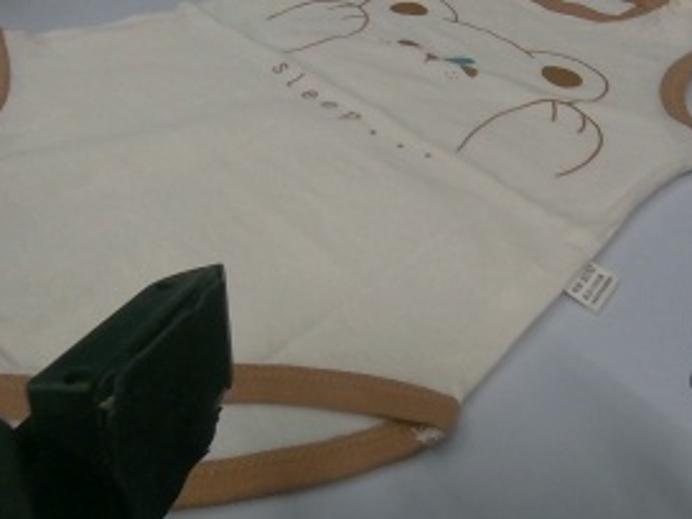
**Question:** Camera distance of the surface at <298, 220>?
**Answer:** 20.3 cm.

**Question:** So how far is the brown leg hem at <337, 393> from the surface at <408, 13>?
**Answer:** 26.1 cm.

**Question:** Give me the range from the camera to the small white label at <591, 288>.
**Answer:** 17.8 cm.

**Question:** whats closer to the camera the surface at <571, 31> or the brown leg hem at <337, 393>
**Answer:** The brown leg hem at <337, 393>.

**Question:** Length of the straight line joining the small white label at <591, 288> and the surface at <650, 347>?
**Answer:** 2.7 cm.

**Question:** What is the distance between the camera and the surface at <650, 347>?
**Answer:** 16.1 cm.

**Question:** Q: distance between the surface at <298, 220> and the surface at <380, 497>?
**Answer:** 10.3 cm.

**Question:** is the surface at <408, 13> nearer to camera compared to the surface at <380, 497>
**Answer:** No.

